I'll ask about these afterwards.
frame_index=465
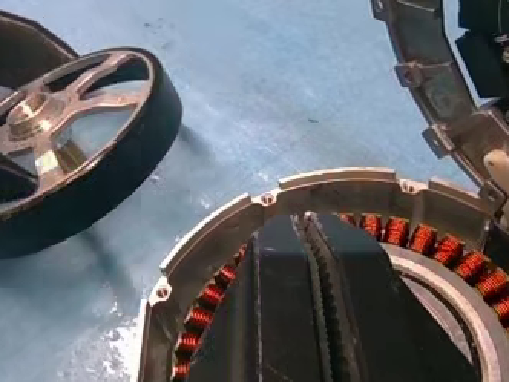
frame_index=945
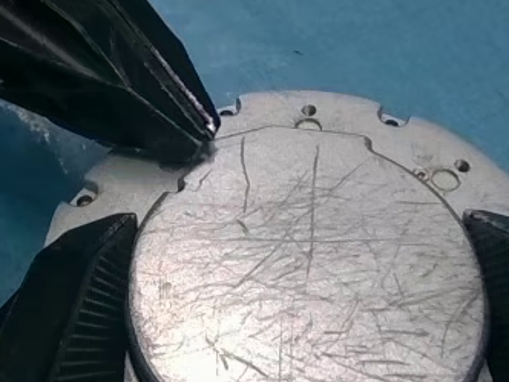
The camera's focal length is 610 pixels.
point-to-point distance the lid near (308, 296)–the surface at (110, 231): 32 mm.
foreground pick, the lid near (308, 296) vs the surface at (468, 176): The lid near (308, 296).
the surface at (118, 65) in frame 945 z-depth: 101 mm.
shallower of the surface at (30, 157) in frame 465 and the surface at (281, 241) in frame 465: The surface at (281, 241) in frame 465.
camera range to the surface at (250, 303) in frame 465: 75 mm.
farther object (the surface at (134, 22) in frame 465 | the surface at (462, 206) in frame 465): The surface at (134, 22) in frame 465.
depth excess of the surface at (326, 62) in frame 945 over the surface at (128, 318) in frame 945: 95 mm.
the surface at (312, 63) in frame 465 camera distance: 229 mm.
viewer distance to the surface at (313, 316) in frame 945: 90 mm.
